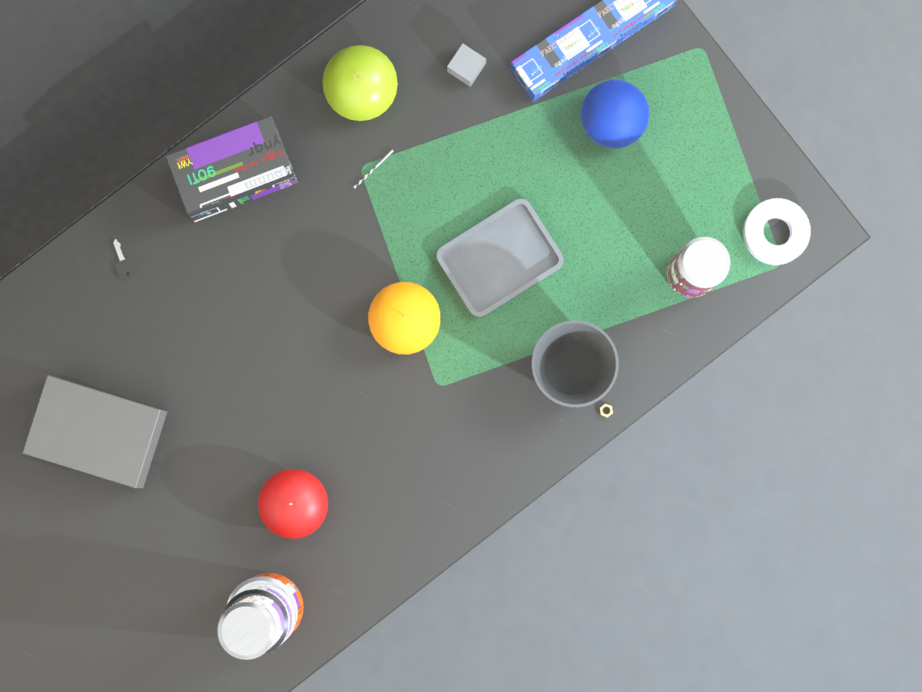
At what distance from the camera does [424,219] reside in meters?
2.514

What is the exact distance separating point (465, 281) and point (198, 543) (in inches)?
15.95

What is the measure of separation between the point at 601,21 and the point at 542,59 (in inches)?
3.02

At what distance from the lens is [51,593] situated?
2.486 metres

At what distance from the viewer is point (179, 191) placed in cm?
243.1

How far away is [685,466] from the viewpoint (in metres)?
3.162

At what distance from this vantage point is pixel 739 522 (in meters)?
3.158

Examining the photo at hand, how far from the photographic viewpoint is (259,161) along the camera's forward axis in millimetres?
2434

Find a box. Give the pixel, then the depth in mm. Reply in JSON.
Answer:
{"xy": [94, 432], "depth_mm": 2436}

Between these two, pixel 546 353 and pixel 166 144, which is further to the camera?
pixel 166 144

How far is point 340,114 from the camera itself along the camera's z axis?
2.484 metres

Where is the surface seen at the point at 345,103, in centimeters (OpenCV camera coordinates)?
(-12.3, -25.9, 245.8)

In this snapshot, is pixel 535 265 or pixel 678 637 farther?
pixel 678 637

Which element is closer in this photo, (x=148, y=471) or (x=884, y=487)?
(x=148, y=471)

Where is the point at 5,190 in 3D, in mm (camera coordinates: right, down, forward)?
(-545, -186, 2759)

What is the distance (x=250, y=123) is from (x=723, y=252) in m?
0.515

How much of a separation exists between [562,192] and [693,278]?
21.3 cm

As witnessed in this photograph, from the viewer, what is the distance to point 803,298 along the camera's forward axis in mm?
3177
